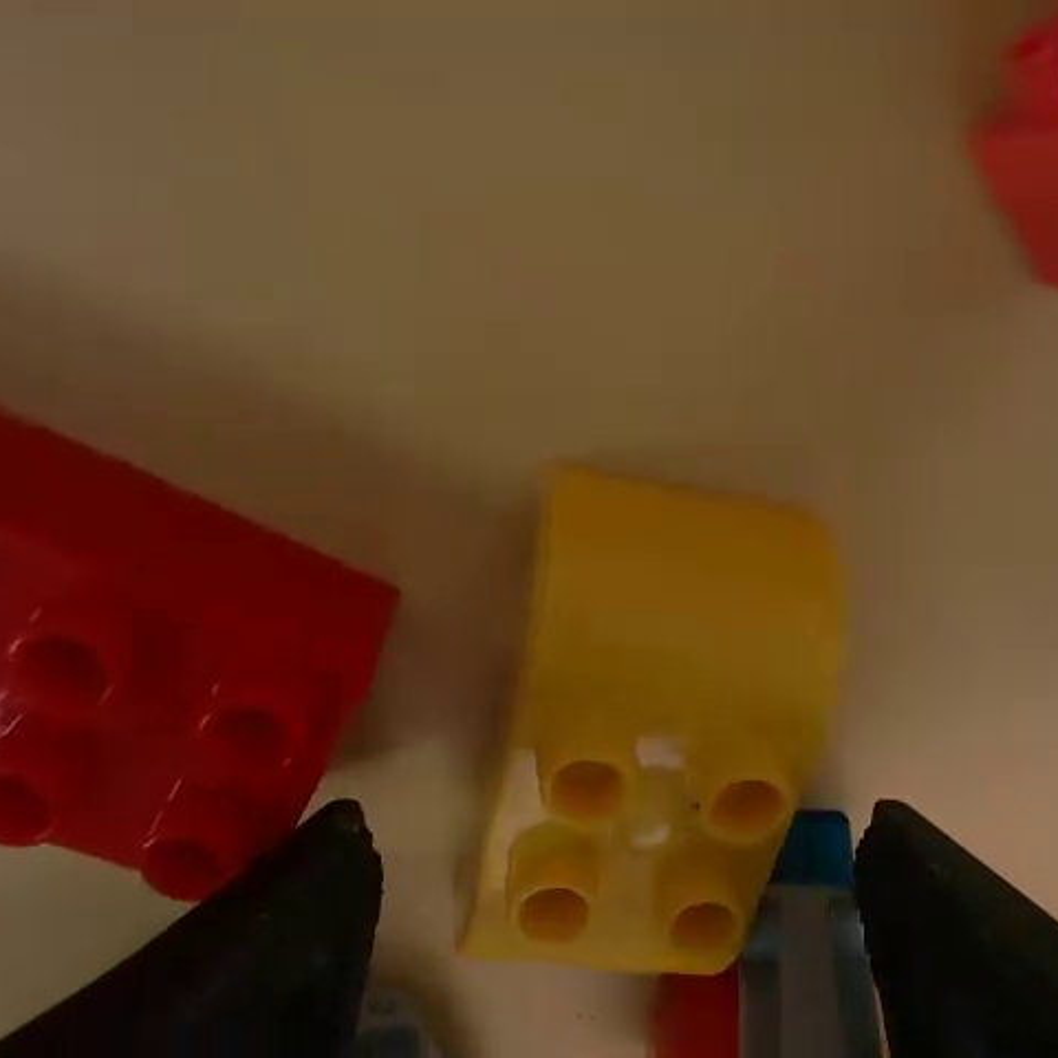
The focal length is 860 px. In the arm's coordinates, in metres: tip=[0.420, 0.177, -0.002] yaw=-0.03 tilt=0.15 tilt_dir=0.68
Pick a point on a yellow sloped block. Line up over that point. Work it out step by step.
Yellow sloped block: pixel (691, 629)
Spot straight below the gripper: (614, 849)
Offset right in the image ≈ 0.007 m
Offset up in the image ≈ 0.028 m
Image right, in the arm's axes = (cos(yaw), sin(yaw)) = (cos(-0.03), sin(-0.03)) = (1.000, -0.030)
Image up, in the arm's axes = (-sin(yaw), cos(yaw)) = (0.030, 1.000)
Move = offset right · image right + offset up · image up = 0.007 · (1.000, -0.030) + 0.028 · (0.030, 1.000) = (0.008, 0.028) m
Goal = tip + move = (0.420, 0.177) + (0.008, 0.028) = (0.428, 0.205) m
Length of the move = √(0.008² + 0.028²) = 0.029 m
Lined up already (within 0.02 m)? 0.029 ≥ 0.02, so no
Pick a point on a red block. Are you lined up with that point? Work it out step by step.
Red block: pixel (104, 660)
Spot straight below the gripper: (614, 849)
Offset right in the image ≈ -0.046 m
Offset up in the image ≈ 0.030 m
Image right, in the arm's axes = (cos(yaw), sin(yaw)) = (cos(-0.03), sin(-0.03)) = (1.000, -0.030)
Image up, in the arm's axes = (-sin(yaw), cos(yaw)) = (0.030, 1.000)
Move = offset right · image right + offset up · image up = -0.046 · (1.000, -0.030) + 0.030 · (0.030, 1.000) = (-0.045, 0.031) m
Goal = tip + move = (0.420, 0.177) + (-0.045, 0.031) = (0.375, 0.208) m
Length of the move = √((-0.045)² + 0.031²) = 0.055 m
Lined up (within 0.02 m)? 0.055 ≥ 0.02, so no
